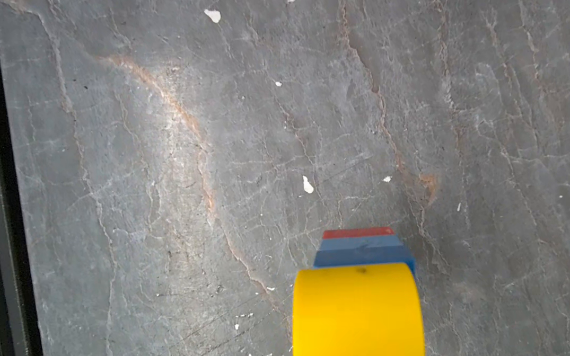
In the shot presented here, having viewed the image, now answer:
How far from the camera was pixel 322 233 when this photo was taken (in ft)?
0.792

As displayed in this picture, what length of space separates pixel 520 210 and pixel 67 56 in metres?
0.312

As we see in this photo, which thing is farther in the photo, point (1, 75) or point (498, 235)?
point (1, 75)

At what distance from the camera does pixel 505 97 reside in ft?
0.713

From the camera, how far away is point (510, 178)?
218 millimetres

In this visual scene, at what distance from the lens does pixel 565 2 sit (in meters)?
0.209

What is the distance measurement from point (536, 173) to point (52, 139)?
0.321 meters

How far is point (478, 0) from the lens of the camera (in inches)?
8.63

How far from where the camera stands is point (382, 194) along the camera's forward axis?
234 millimetres

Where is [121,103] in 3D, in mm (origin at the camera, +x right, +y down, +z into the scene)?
(-100, -43, 261)

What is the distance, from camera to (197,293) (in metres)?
0.257

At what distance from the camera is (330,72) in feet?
0.779

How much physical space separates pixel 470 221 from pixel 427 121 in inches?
2.77

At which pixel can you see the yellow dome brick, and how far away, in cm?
(357,323), 8.5 cm

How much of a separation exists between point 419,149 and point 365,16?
0.287 ft

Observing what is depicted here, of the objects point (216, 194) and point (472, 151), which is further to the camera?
point (216, 194)

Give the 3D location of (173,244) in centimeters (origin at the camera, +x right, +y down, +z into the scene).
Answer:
(-7.1, 4.3, 25.9)
